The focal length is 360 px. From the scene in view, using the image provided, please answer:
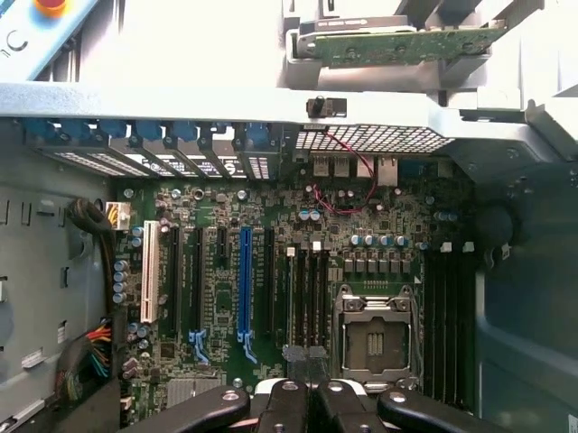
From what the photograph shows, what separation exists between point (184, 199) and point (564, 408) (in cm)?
31.6

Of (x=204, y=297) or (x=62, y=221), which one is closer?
(x=62, y=221)

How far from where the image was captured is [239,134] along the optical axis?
0.690 ft

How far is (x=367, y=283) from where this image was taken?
0.320 metres

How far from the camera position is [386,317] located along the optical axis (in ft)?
1.021

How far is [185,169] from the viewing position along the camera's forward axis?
0.275 m

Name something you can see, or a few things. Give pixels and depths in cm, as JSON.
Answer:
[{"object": "ram", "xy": [402, 46], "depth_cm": 28.5}, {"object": "empty CPU socket", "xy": [376, 339], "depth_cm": 31.6}]

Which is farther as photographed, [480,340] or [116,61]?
[116,61]

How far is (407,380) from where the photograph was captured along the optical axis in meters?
0.312

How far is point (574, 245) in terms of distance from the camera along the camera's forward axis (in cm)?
21.7

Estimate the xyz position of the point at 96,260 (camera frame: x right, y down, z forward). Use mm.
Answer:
(-163, 34, 299)

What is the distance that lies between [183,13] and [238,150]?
219 millimetres

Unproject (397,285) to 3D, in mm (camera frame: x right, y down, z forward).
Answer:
(99, 59, 321)

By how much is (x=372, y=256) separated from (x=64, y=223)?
0.812 ft

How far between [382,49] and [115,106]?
0.719 feet

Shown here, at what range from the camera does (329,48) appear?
0.287m

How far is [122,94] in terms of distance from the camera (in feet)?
0.553

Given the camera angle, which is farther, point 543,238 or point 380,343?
point 380,343
